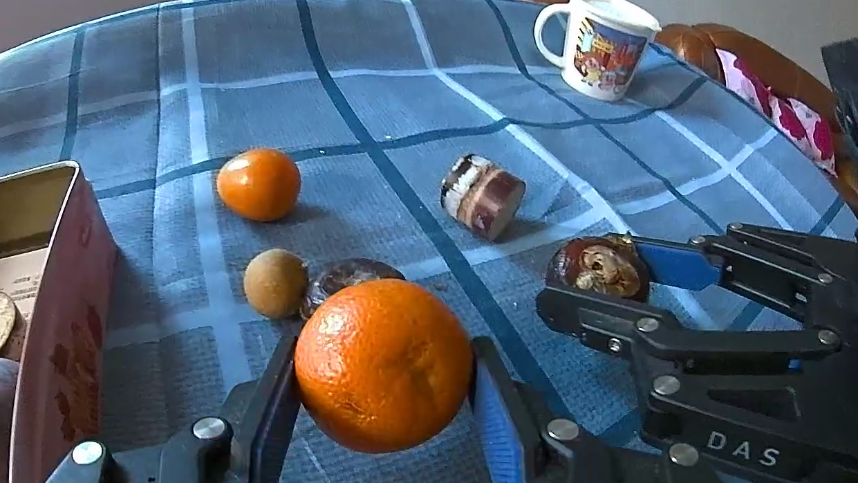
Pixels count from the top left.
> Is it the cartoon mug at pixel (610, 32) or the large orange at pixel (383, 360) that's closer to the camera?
The large orange is nearer.
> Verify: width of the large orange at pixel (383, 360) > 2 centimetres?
yes
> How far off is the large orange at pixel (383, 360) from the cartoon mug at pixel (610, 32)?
Straight line: 379 millimetres.
